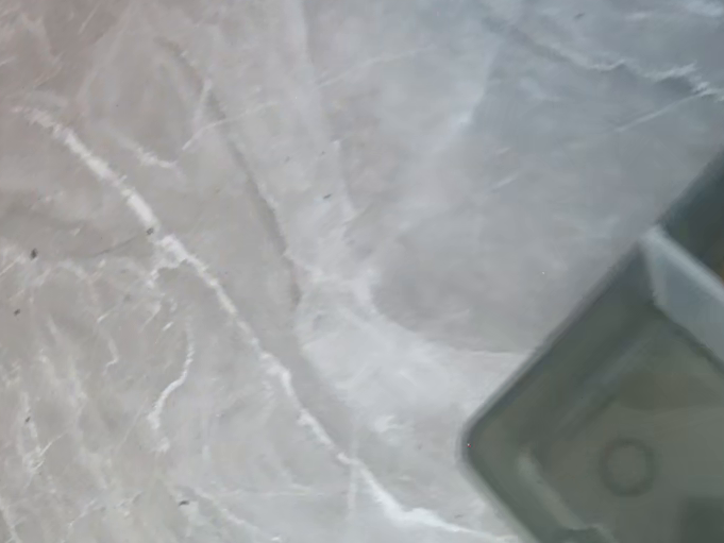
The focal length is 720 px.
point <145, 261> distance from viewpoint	31.2 cm
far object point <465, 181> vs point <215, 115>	point <215, 115>
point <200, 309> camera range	29.1 cm
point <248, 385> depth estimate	27.0 cm
